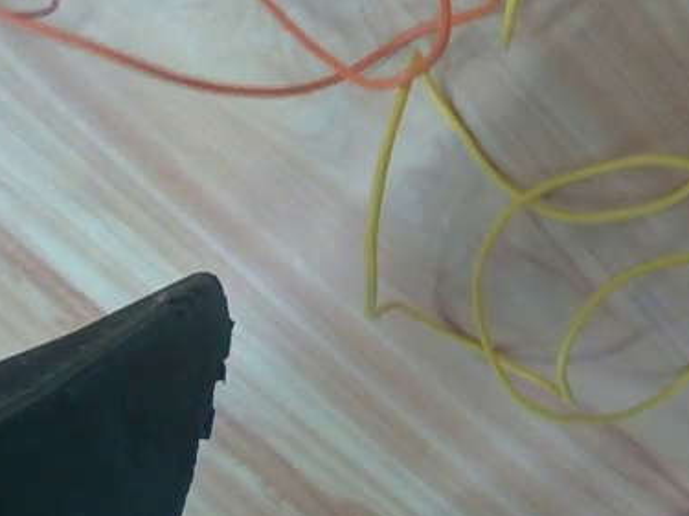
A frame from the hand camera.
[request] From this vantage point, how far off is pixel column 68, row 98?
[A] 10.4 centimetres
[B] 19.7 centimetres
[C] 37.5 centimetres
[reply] B
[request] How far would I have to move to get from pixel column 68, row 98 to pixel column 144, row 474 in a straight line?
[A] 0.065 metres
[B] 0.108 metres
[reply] B
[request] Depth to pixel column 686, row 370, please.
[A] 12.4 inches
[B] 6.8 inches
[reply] B
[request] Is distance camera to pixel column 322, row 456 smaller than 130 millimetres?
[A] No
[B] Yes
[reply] A
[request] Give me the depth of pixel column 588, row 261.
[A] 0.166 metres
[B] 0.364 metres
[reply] A
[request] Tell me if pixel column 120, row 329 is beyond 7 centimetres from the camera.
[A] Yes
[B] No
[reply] A
